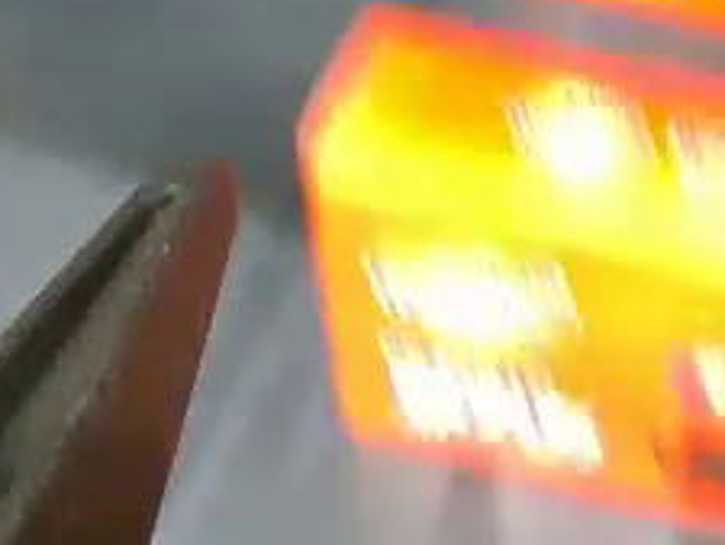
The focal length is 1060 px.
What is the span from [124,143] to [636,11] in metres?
0.175

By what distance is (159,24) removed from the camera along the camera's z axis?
0.366 m

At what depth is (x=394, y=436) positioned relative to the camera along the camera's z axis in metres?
0.271

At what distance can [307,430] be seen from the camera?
10.86 inches

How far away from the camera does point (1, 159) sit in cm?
33.5

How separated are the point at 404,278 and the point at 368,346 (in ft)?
0.094

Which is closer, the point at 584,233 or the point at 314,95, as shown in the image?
the point at 584,233

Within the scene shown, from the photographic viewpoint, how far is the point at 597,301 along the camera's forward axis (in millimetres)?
205

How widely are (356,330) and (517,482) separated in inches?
2.33

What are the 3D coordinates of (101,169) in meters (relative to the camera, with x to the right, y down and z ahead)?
(-0.075, -0.031, 0.331)

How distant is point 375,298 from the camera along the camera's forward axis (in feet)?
0.749

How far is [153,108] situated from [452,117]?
0.165m

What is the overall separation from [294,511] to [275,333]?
0.051m

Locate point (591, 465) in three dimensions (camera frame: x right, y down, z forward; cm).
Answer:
(5.5, 4.7, 25.3)

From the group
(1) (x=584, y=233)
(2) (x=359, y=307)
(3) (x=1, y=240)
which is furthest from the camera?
(3) (x=1, y=240)

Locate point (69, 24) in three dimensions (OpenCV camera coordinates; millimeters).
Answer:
(-94, -82, 369)

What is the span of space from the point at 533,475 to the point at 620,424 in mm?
35

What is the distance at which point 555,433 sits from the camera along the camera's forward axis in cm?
24.7

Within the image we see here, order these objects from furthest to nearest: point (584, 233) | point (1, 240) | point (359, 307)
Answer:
1. point (1, 240)
2. point (359, 307)
3. point (584, 233)

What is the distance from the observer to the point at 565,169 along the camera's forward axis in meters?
0.193

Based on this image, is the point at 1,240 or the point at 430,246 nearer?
the point at 430,246

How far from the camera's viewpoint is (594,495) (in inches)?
10.12
